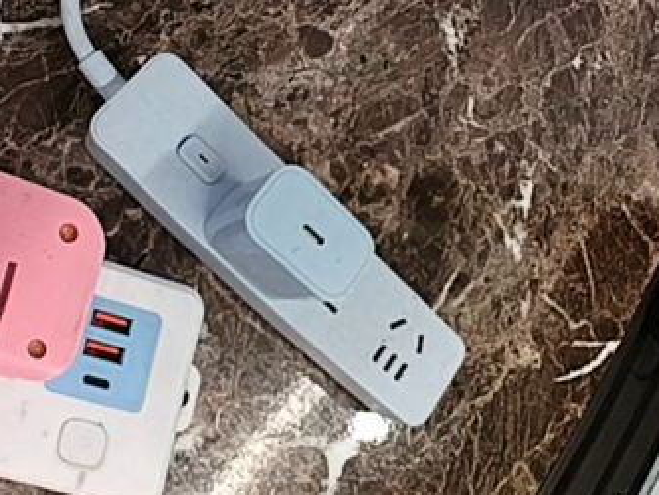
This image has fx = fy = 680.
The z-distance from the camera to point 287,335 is 10.3 in.
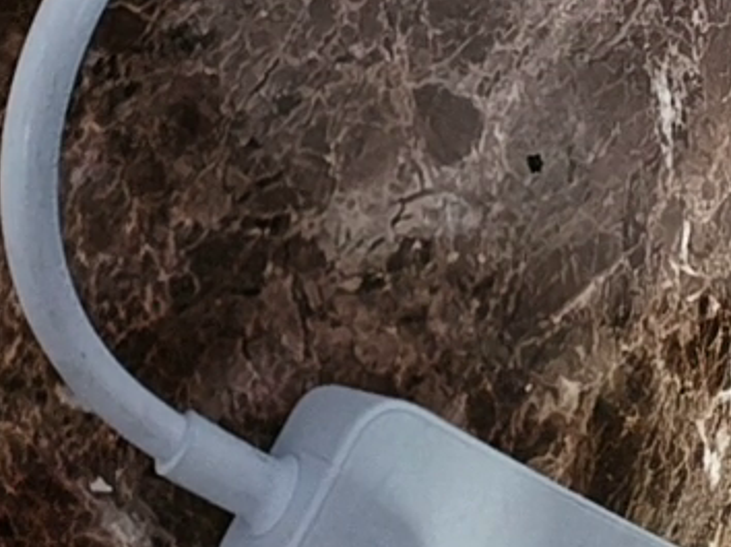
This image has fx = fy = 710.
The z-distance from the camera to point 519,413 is 5.9 in.
